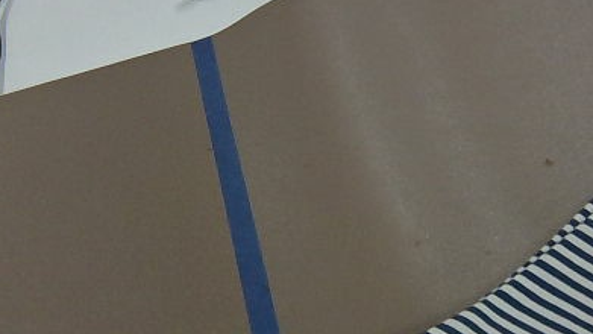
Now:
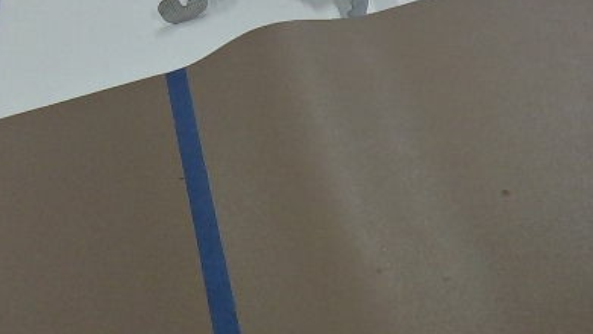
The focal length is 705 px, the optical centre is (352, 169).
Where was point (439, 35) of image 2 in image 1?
[474, 0]
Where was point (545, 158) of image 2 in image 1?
[589, 126]
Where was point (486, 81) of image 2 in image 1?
[525, 47]
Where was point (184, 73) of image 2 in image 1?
[209, 42]
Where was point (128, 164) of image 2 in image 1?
[153, 135]
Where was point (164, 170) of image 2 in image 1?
[191, 141]
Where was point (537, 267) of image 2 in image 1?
[584, 239]
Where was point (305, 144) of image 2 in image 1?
[337, 113]
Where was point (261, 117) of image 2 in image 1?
[291, 86]
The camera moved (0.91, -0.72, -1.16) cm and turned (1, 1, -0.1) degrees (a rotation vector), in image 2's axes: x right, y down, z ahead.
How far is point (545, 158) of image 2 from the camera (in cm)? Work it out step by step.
Match in image 1: (589, 126)
Lens distortion: small
With the camera's turn undone = (589, 126) rotated by (-1, -1, 0.1) degrees = (575, 139)
Disparity in x = 575 − 545 = 30 px
Pixels from centre = 575 − 352 = 223 px
Depth = (focal length × move right − pixels from centre × move ahead) / disparity = (705 × 0.91 − 223 × (-1.16)) / 30 = (641.55 − (-258.68)) / 30 = 900.23 / 30 = 30.0 cm
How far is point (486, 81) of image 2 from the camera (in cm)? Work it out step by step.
Match in image 1: (525, 47)
Lens distortion: small
With the camera's turn undone = (525, 47) rotated by (-1, -1, 0.1) degrees = (512, 60)
Disparity in x = 512 − 486 = 26 px
Pixels from centre = 512 − 352 = 160 px
Depth = (focal length × move right − pixels from centre × move ahead) / disparity = (705 × 0.91 − 160 × (-1.16)) / 26 = (641.55 − (-185.6)) / 26 = 827.15 / 26 = 31.8 cm
